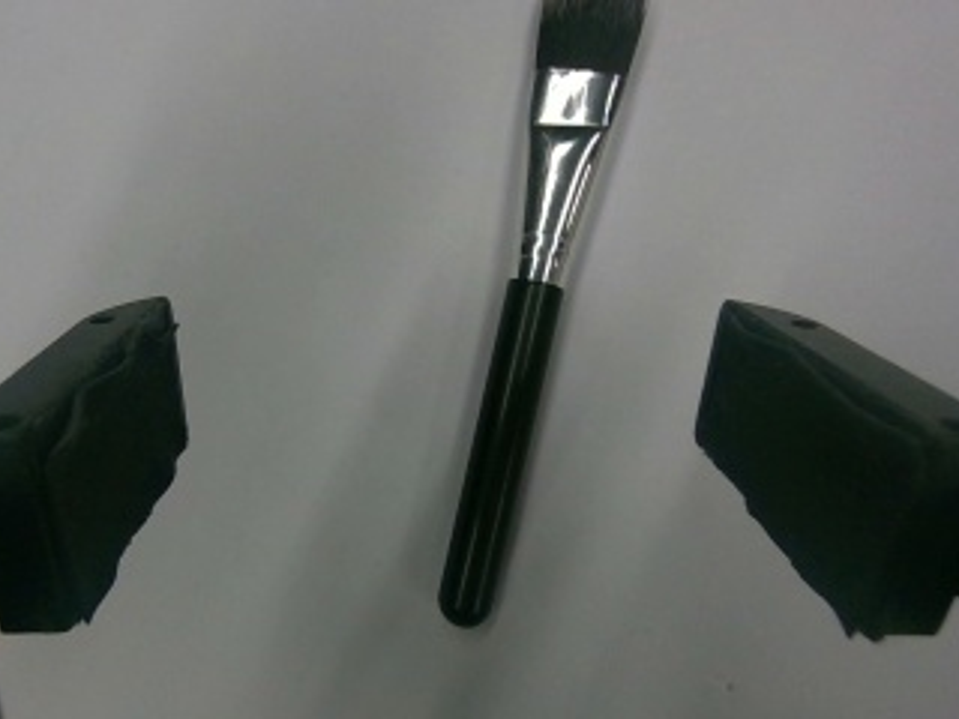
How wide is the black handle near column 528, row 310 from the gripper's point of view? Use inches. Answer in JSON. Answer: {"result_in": 0.5}
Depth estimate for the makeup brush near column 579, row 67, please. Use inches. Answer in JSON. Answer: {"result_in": 5.4}
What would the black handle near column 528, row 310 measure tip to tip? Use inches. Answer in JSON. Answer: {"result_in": 3.0}
